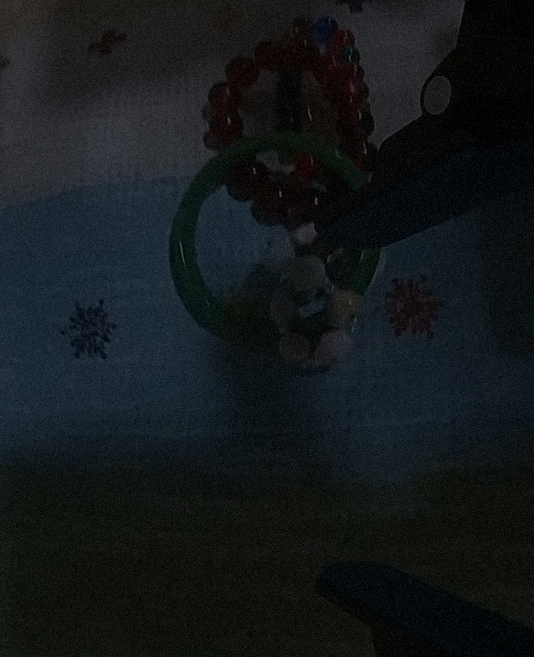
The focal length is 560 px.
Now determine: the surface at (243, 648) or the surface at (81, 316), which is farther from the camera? the surface at (81, 316)
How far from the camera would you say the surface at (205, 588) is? 16.7 centimetres
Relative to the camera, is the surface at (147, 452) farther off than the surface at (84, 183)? no
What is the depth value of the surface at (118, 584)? 17.2 centimetres
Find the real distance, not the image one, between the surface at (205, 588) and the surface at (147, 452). 5.1 centimetres
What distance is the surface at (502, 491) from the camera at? 15.6 centimetres
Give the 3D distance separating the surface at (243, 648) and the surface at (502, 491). 9.7 centimetres
